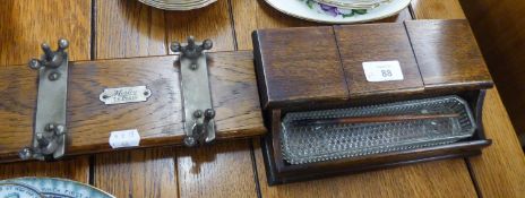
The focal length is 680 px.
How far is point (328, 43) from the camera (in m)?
0.808
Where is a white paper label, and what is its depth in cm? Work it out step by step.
Pixel: (383, 70)
Endpoints: (363, 69), (402, 71)
Span in pixels = sqrt((402 - 363)^2 + (71 - 69)^2) = 39 px
Actual span ≈ 4.5 cm
Distance from the camera = focal length * actual span / span in pixels = 680 * 4.5 / 39 = 78.5 cm
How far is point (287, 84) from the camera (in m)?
0.765
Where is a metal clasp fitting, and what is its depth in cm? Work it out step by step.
Pixel: (50, 104)
Endpoints: (44, 160), (59, 40)
Span in pixels = sqrt((59 - 44)^2 + (160 - 40)^2) = 121 px
Actual span ≈ 13.3 cm
Distance from the camera = focal length * actual span / span in pixels = 680 * 13.3 / 121 = 74.7 cm
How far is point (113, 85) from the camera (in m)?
0.771
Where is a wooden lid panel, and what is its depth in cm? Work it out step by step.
Pixel: (298, 66)
Endpoints: (254, 52), (344, 79)
Span in pixels = sqrt((344 - 254)^2 + (79 - 52)^2) = 94 px
Actual span ≈ 10.9 cm
Distance from the camera = focal length * actual span / span in pixels = 680 * 10.9 / 94 = 78.9 cm
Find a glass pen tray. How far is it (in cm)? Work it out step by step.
Pixel: (375, 129)
Endpoints: (282, 140), (472, 115)
Span in pixels = sqrt((472 - 282)^2 + (140 - 115)^2) = 192 px
Actual span ≈ 23.5 cm
Distance from the camera = focal length * actual span / span in pixels = 680 * 23.5 / 192 = 83.2 cm
